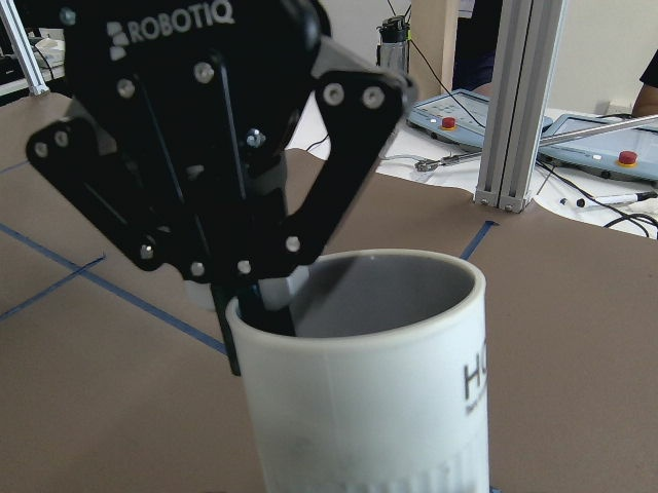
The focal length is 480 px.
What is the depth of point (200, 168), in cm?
14.9
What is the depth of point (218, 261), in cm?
16.2
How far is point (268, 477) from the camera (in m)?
0.176
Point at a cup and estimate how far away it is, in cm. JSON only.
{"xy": [366, 403], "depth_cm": 14.4}
